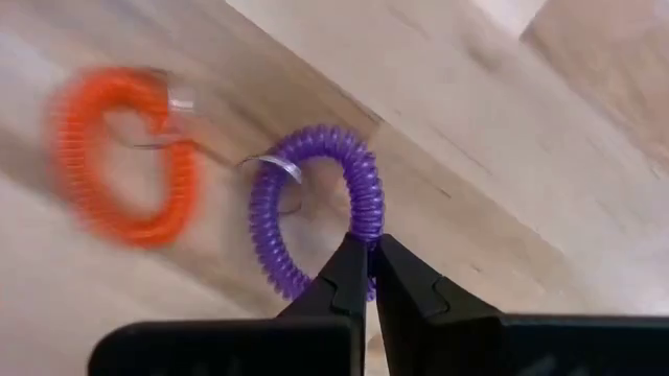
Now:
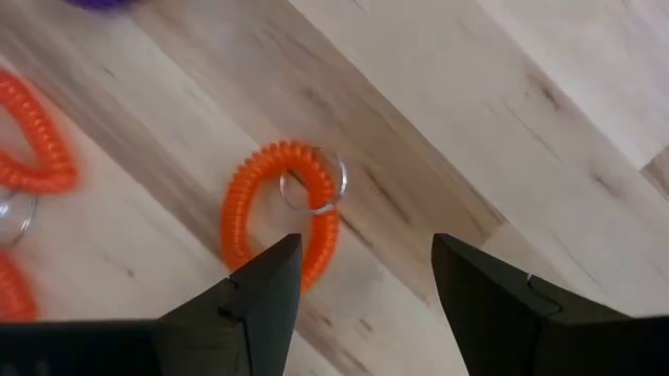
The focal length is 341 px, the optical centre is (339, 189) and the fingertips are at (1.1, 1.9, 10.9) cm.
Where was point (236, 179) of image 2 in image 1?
[60, 125]
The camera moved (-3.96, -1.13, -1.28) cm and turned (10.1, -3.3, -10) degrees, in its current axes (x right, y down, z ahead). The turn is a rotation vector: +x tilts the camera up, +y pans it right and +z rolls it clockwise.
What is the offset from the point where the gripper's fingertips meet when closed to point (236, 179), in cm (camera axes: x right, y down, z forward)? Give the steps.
Same point in image 1: (60, 125)
Lens distortion: small
Corrected for the turn = (60, 125) rotated by (-10.1, 3.3, 10) degrees = (107, 145)
Shift in x = 107 - 236 = -129 px
Pixels from centre = 107 - 339 = -232 px
Depth = (focal length * move right - pixels from centre * move ahead) / shift = (341 * (-3.96) - (-232) * (-1.28)) / (-129) = (-1350.36 - 296.96) / (-129) = -1647.32 / (-129) = 12.8 cm
Right of the camera = (x - centre x) * depth / focal length = (236 - 339) * 12.8 / 341 = -3.9 cm
Down from the camera = (y - centre y) * depth / focal length = (179 - 189) * 12.8 / 341 = -0.4 cm
Offset = (right, down, depth) - fingertips = (-3.9, -0.4, 12.8) - (1.1, 1.9, 10.9) = (-5.0, -2.3, 1.9) cm
Between the fingers? no
